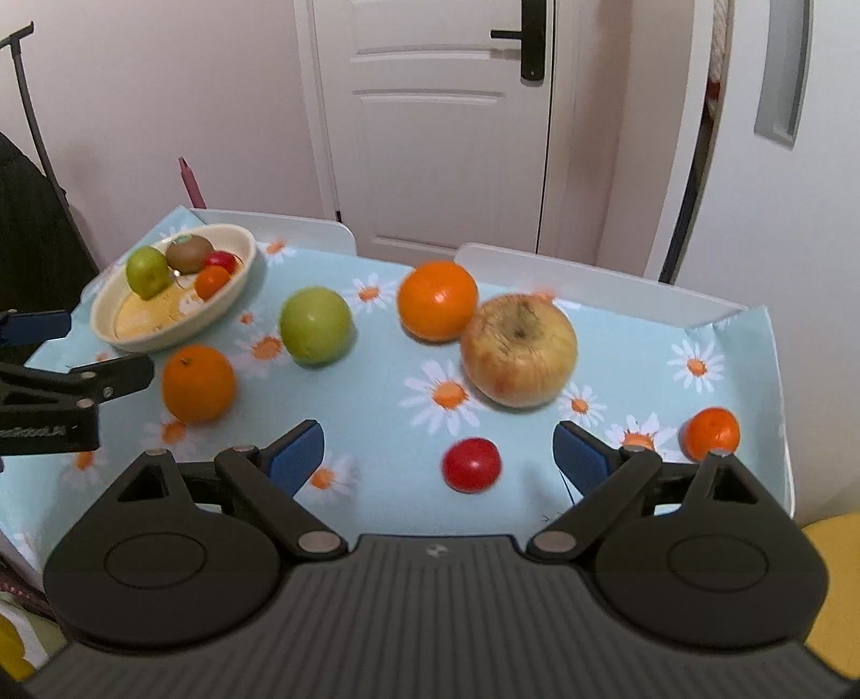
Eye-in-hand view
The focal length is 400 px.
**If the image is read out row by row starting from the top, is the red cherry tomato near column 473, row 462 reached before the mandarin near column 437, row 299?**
No.

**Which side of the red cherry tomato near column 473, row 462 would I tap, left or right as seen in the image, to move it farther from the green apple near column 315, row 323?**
Left.

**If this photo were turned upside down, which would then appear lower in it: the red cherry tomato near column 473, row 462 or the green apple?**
The green apple.

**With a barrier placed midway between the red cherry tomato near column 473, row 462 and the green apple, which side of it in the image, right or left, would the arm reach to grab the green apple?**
Left.

